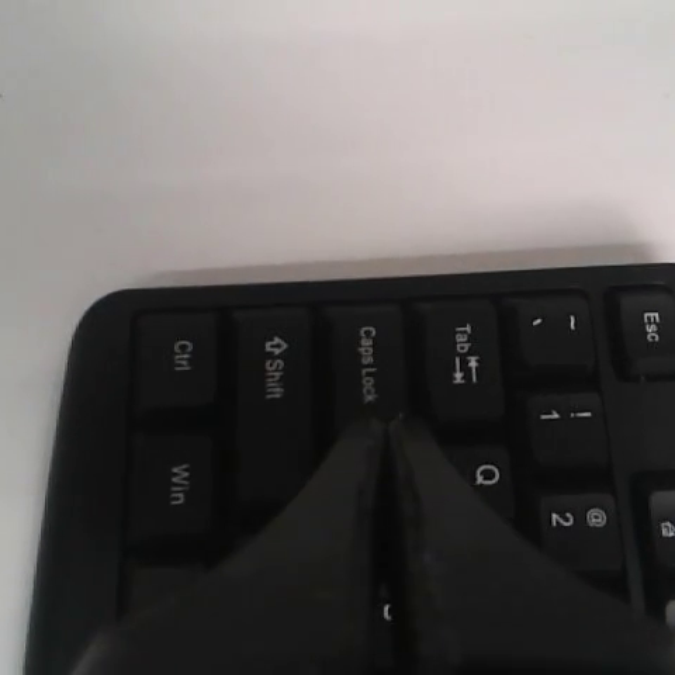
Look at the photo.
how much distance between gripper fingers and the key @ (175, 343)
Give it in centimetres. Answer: 5.3
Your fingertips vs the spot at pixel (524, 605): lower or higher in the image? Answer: higher
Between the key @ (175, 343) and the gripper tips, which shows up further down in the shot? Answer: the gripper tips
